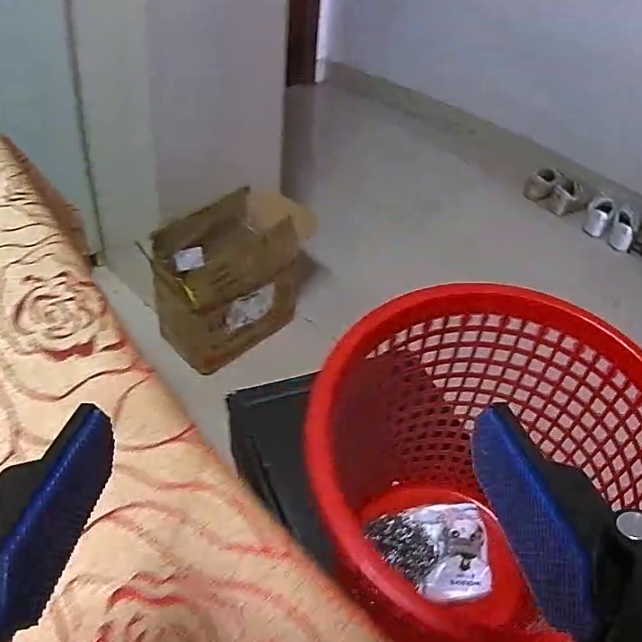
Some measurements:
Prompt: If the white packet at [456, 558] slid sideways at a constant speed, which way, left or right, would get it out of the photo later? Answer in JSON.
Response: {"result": "left"}

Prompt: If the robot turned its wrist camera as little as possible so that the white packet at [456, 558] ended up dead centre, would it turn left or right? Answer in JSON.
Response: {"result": "right"}

